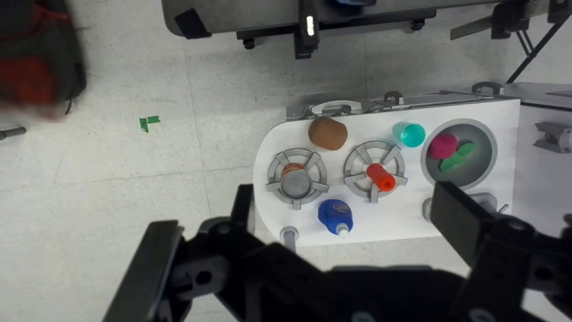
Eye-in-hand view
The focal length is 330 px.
The estimated distance from the brown toy at (326, 131) to the burner at (354, 175) is 0.14 m.
